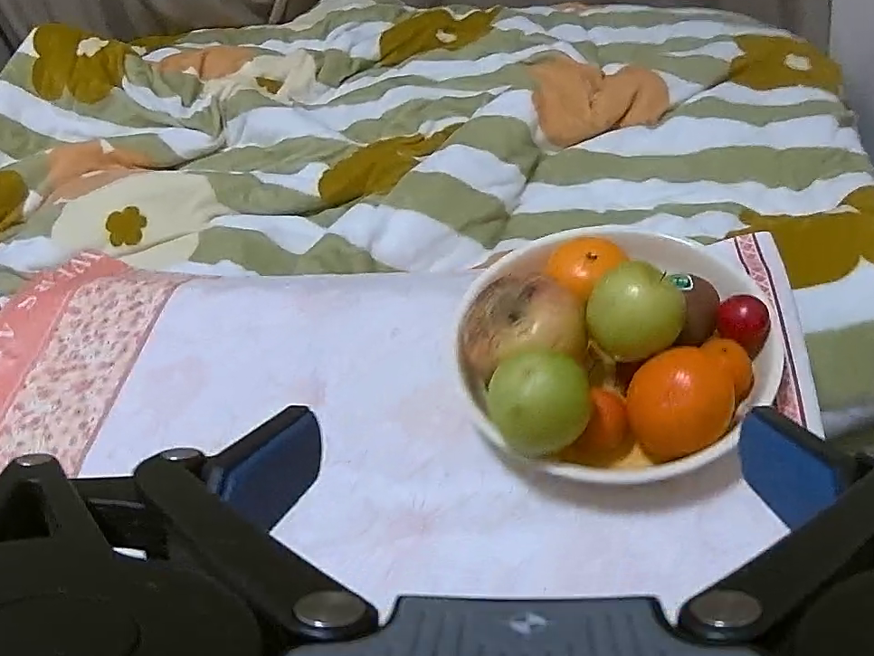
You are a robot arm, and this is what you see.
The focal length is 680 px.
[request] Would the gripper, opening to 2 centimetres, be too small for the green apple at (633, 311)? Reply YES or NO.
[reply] YES
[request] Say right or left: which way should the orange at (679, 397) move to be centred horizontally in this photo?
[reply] left
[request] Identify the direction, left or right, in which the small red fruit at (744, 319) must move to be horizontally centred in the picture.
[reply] left
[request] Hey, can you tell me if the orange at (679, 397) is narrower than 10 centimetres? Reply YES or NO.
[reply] YES
